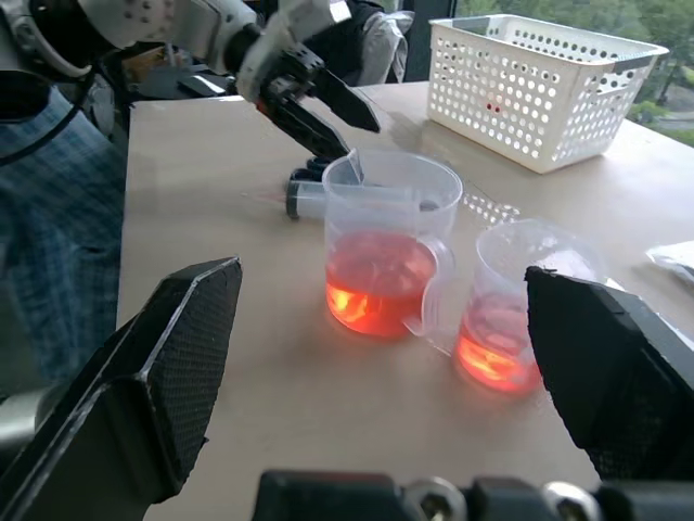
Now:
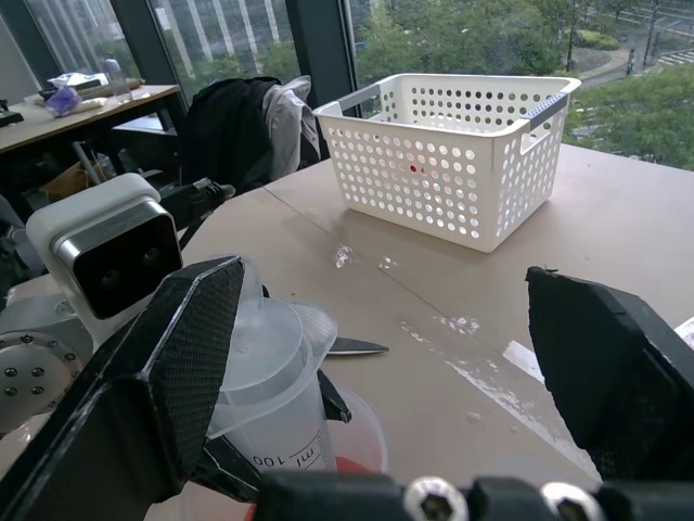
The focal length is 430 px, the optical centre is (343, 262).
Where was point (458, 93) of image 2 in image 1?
[556, 43]
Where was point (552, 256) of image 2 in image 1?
[593, 185]
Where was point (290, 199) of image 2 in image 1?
[379, 102]
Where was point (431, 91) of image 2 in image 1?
[532, 36]
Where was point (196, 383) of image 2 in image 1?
on the gripper
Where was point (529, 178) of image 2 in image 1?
[595, 122]
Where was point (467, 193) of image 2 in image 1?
[541, 114]
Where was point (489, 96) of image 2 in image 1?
[583, 50]
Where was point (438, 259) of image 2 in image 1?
[497, 167]
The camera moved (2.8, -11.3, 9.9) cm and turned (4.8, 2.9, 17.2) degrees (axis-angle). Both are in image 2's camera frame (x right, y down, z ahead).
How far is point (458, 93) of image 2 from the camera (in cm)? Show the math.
In image 1: (556, 43)
Lens distortion: small
Without the rotation = (556, 43) rotated by (-4.8, -2.9, -17.2) degrees = (458, 44)
Shift in y = 44 - 93 = -49 px
Pixels from centre = 44 - 262 = -218 px
Depth = (focal length * move down - pixels from centre * move ahead) / shift = (430 * (-11.3) - (-218) * 9.9) / (-49) = (-4859 - (-2158.2)) / (-49) = -2700.8 / (-49) = 55.1 cm
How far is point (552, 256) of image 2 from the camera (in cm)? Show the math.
In image 1: (593, 185)
Lens distortion: small
Without the rotation = (593, 185) rotated by (-4.8, -2.9, -17.2) degrees = (534, 159)
Shift in y = 159 - 256 = -97 px
Pixels from centre = 159 - 262 = -103 px
Depth = (focal length * move down - pixels from centre * move ahead) / shift = (430 * (-11.3) - (-103) * 9.9) / (-97) = (-4859 - (-1019.7)) / (-97) = -3839.3 / (-97) = 39.6 cm
